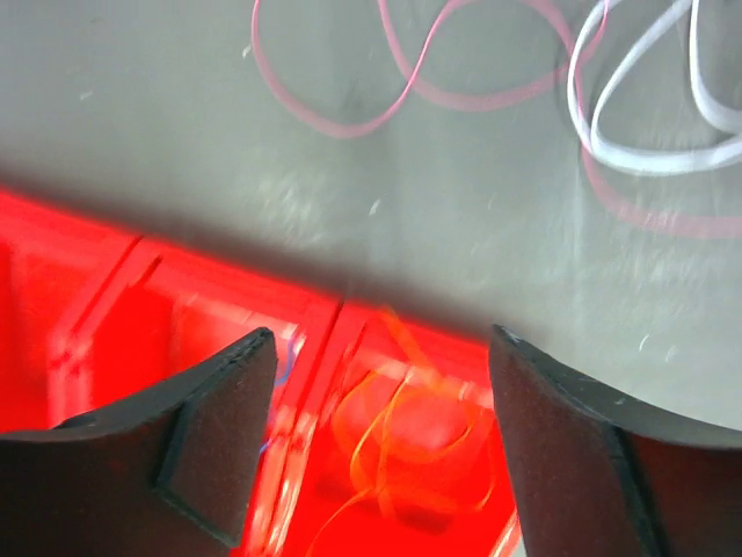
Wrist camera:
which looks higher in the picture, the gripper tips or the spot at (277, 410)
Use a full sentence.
The gripper tips are higher in the picture.

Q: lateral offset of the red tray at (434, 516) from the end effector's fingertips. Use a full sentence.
Measured sideways from the fingers, the position of the red tray at (434, 516) is 3.9 centimeters to the right.

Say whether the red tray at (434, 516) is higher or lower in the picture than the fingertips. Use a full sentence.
The red tray at (434, 516) is lower in the picture.

